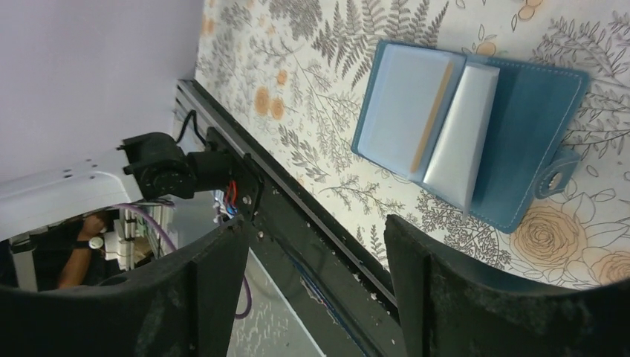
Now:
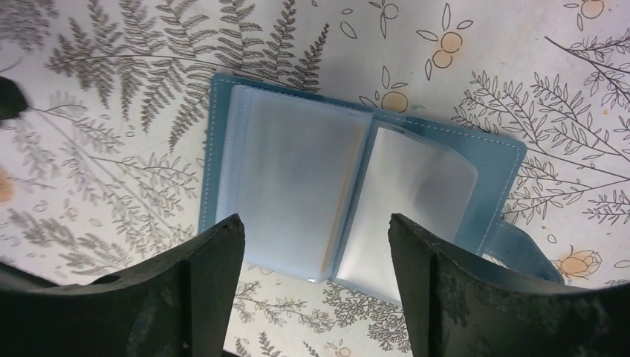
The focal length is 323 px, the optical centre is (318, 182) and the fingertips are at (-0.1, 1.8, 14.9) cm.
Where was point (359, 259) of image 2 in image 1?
[438, 169]
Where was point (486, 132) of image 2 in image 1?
[561, 68]
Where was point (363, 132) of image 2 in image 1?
[453, 70]
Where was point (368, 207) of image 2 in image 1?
[449, 129]
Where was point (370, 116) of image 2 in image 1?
[463, 59]
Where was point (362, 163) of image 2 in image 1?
[452, 95]
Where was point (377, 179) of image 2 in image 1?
[459, 107]
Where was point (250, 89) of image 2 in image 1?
[393, 47]
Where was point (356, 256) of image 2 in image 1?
[437, 166]
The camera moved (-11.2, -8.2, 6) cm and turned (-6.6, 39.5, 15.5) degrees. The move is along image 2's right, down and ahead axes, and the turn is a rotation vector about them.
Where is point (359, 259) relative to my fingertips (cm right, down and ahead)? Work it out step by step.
In image 1: (438, 169)
Lens distortion: small
Without the rotation = (438, 169) rotated by (6.6, -39.5, -15.5) degrees = (195, 130)
Shift in x = 195 − 359 = -164 px
Pixels from centre = 195 − 318 = -123 px
Depth = (focal length × move right − pixels from centre × move ahead) / shift = (323 × (-11.2) − (-123) × 6) / (-164) = (-3617.6 − (-738)) / (-164) = -2879.6 / (-164) = 17.6 cm
Right of the camera = (x − centre x) × depth / focal length = (359 − 318) × 17.6 / 323 = 2.2 cm
Down from the camera = (y − centre y) × depth / focal length = (259 − 182) × 17.6 / 323 = 4.2 cm
Offset = (right, down, depth) − fingertips = (2.2, 4.2, 17.6) − (-0.1, 1.8, 14.9) = (2.3, 2.4, 2.7) cm
Between the fingers? no
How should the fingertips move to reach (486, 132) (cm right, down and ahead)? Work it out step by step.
In image 1: (561, 68)
Lens distortion: small
Without the rotation = (561, 68) rotated by (6.6, -39.5, -15.5) degrees = (274, 24)
Shift in x = 274 − 486 = -212 px
Pixels from centre = 274 − 318 = -44 px
Depth = (focal length × move right − pixels from centre × move ahead) / shift = (323 × (-11.2) − (-44) × 6) / (-212) = (-3617.6 − (-264)) / (-212) = -3353.6 / (-212) = 15.8 cm
Right of the camera ≈ 8.4 cm
Down from the camera ≈ -2.5 cm
Offset = (right, down, depth) − fingertips = (8.4, -2.5, 15.8) − (-0.1, 1.8, 14.9) = (8.5, -4.3, 0.9) cm
Between the fingers? no
